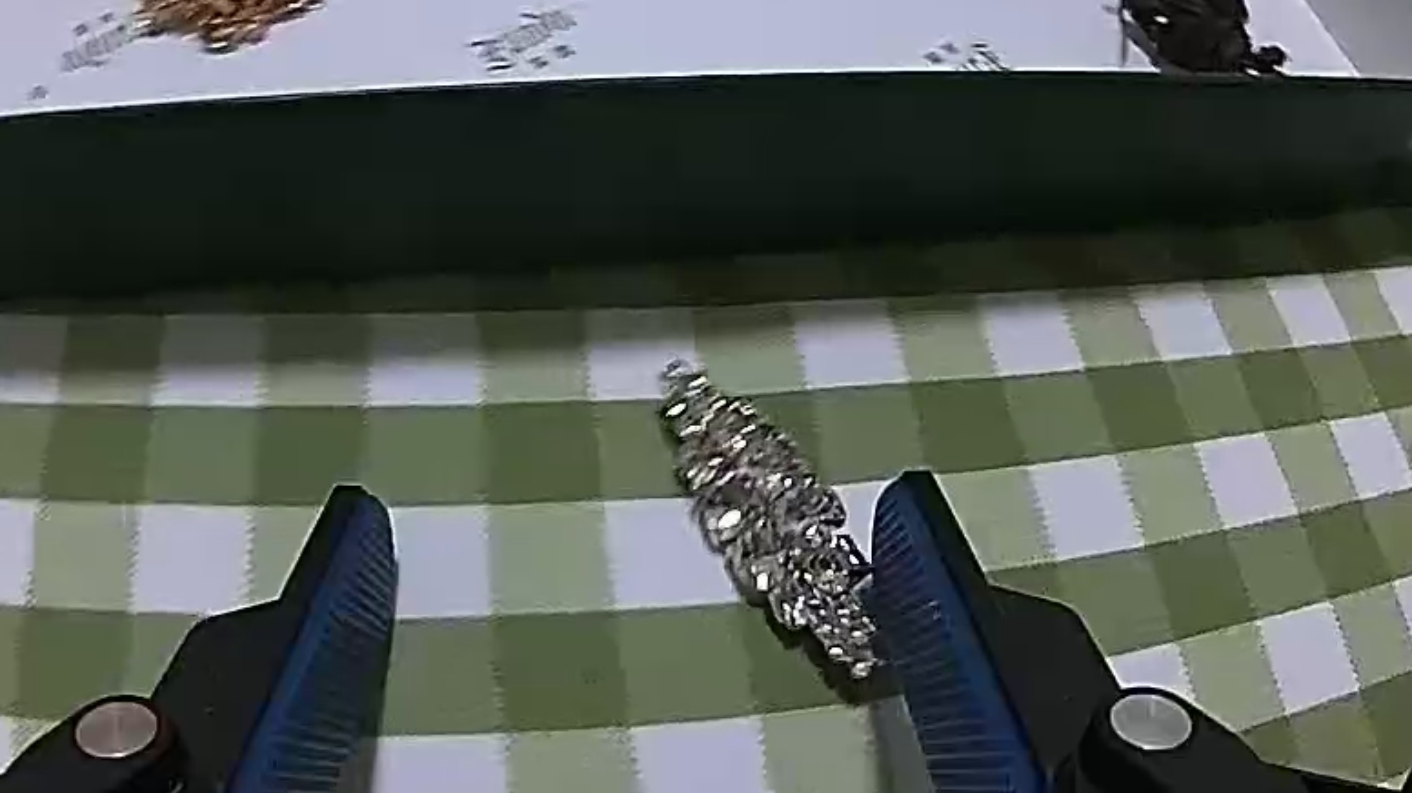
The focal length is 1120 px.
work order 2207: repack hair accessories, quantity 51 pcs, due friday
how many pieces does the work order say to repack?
51 pcs

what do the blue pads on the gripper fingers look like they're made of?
rubber or soft plastic

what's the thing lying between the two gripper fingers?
it's a sparkly silver piece covered in shiny stones, probably a hair clip.

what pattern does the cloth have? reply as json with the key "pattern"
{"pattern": "checkered"}

